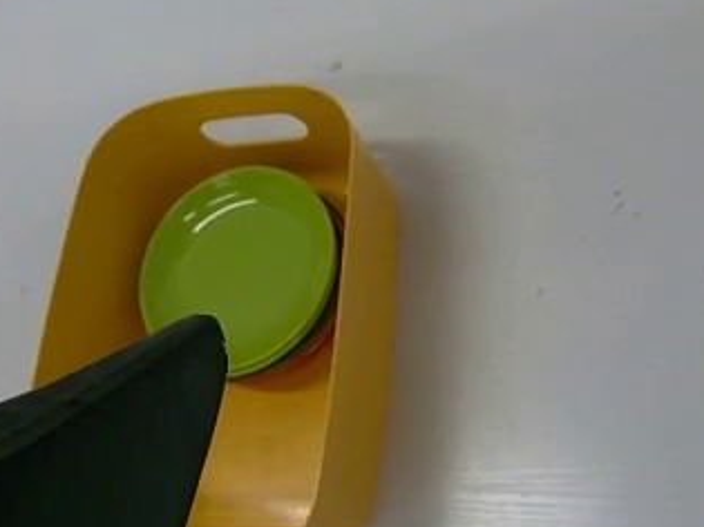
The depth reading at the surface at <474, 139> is 66cm.
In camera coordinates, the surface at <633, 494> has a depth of 53cm.
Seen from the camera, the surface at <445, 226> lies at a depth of 65cm.
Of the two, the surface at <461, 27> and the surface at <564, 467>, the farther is the surface at <461, 27>.
